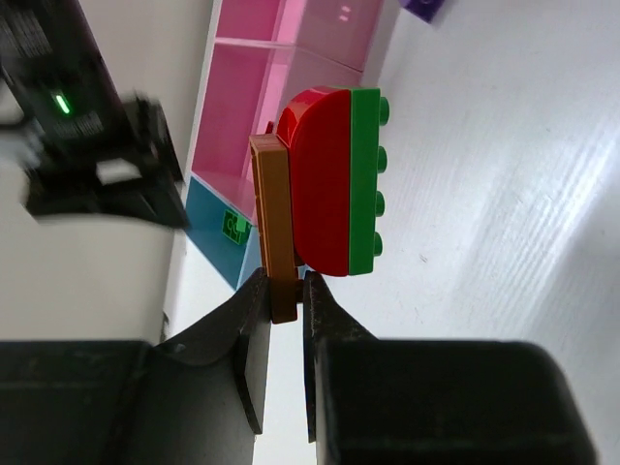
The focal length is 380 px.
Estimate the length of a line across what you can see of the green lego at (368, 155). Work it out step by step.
Real span: about 6.3 cm
Endpoints: (368, 272), (369, 88)
Apparent span = sqrt((369 - 368)^2 + (272 - 88)^2) = 184 px
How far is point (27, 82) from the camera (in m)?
0.23
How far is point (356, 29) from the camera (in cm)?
31.8
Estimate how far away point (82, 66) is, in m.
0.23
